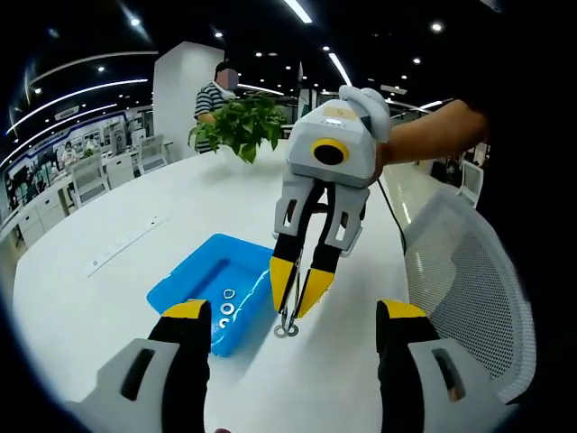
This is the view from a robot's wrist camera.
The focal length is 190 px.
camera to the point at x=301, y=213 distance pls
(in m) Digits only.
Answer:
0.174
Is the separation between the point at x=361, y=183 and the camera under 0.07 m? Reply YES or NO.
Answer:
NO
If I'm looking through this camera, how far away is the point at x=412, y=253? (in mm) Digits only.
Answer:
356
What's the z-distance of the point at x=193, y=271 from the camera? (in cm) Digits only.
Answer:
25.4
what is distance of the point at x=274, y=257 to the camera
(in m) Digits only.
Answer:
0.161
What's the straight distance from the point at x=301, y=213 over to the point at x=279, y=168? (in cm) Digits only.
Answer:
73.2
